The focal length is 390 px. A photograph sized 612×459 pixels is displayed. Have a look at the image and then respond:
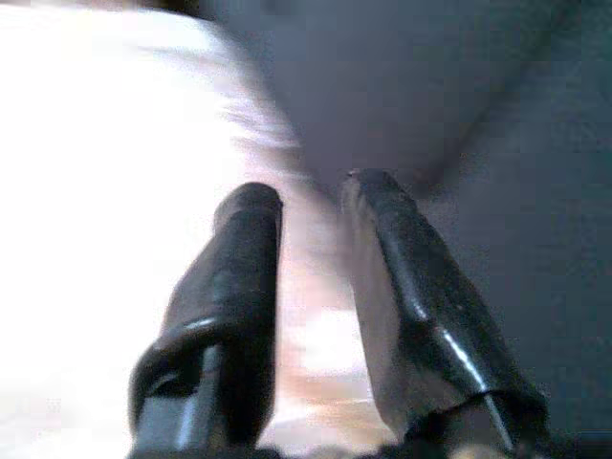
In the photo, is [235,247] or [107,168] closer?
[235,247]

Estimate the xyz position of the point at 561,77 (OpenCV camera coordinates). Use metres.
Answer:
(0.121, -0.068, 0.177)

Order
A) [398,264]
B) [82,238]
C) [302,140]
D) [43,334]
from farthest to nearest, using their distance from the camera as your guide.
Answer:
[302,140], [82,238], [43,334], [398,264]

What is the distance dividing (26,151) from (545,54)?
0.984 feet

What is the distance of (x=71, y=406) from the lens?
0.517ft

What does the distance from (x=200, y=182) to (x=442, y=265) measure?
0.230m

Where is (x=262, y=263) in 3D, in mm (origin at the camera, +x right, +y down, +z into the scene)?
(-7, 6, 62)

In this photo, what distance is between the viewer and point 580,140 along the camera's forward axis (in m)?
0.173

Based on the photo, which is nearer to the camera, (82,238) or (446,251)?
(446,251)

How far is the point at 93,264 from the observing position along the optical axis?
0.666 ft

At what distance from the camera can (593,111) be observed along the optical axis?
16.8 cm

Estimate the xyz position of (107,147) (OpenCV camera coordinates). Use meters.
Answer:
(-0.135, -0.053, 0.265)

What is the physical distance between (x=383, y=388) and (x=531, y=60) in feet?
0.625

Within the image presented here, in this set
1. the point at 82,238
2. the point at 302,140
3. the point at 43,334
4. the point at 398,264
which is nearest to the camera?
the point at 398,264

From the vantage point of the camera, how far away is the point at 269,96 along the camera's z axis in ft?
1.295

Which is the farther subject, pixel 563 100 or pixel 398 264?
pixel 563 100

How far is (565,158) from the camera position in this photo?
0.179 meters

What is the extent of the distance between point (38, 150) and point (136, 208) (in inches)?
3.07

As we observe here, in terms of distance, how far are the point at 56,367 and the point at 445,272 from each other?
17.5 cm

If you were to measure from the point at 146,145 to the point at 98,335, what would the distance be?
0.148m

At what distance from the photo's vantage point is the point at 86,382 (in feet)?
0.542

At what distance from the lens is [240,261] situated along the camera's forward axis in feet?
0.202

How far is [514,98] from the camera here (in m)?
0.197
